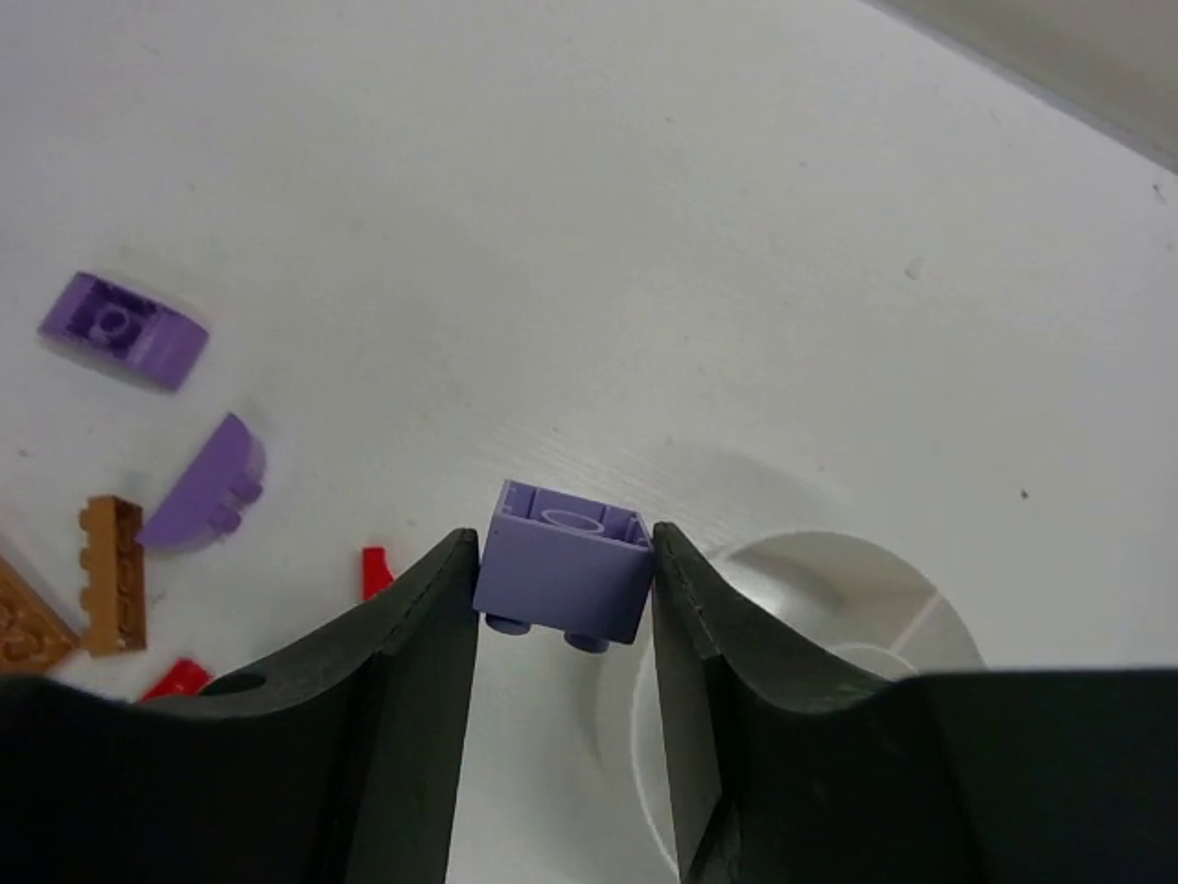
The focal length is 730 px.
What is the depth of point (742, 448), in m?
0.387
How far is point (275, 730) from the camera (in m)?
0.052
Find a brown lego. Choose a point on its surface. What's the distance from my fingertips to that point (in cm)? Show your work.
Where the fingertips would meet: pixel (567, 541), depth ≈ 14.9 cm
Brown lego: pixel (113, 557), depth ≈ 28.5 cm
Ahead = object depth - fingertip depth = 28.5 - 14.9 = 13.6 cm
Right of the fingertips ≈ -18.5 cm
Down from the fingertips ≈ 2.4 cm
Straight-line distance = sqrt(ahead^2 + right^2 + down^2) = sqrt(13.6^2 + (-18.5)^2 + 2.4^2) = 23.1 cm
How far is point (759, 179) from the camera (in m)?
0.430
